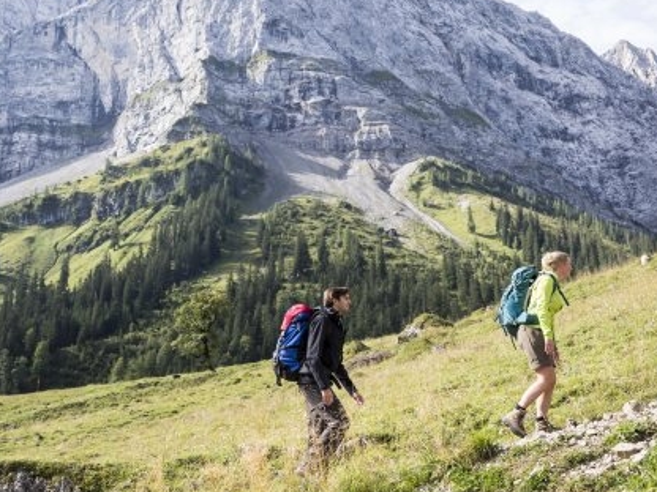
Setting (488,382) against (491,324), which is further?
(491,324)

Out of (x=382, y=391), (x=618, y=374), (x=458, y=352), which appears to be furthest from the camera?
(x=458, y=352)

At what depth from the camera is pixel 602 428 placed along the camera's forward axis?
1014 centimetres

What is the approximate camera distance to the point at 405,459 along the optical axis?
1079 centimetres

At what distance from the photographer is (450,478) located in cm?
959

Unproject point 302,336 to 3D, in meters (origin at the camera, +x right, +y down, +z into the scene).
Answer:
(-0.52, 1.78, 12.11)

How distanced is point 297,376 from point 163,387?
2218 inches

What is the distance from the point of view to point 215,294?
263 ft

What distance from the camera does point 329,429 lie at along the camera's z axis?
11.6 meters

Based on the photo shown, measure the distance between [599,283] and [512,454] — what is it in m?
26.7

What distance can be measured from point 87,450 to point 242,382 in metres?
21.7

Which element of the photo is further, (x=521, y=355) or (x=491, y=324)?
(x=491, y=324)

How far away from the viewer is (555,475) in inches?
340

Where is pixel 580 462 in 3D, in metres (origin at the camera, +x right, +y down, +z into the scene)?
(3.59, 3.08, 8.90)

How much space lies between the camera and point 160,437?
33034 millimetres

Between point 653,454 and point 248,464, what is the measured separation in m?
6.46

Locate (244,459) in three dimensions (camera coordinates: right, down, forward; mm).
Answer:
(-1562, 3913, 11446)

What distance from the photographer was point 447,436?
12.7 metres

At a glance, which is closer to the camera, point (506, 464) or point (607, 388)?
point (506, 464)

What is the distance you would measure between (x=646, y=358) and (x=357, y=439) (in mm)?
7104

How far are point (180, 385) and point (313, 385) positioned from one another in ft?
180

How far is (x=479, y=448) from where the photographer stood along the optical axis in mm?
10302

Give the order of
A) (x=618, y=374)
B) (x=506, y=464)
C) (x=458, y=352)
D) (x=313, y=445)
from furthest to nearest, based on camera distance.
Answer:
(x=458, y=352) → (x=618, y=374) → (x=313, y=445) → (x=506, y=464)
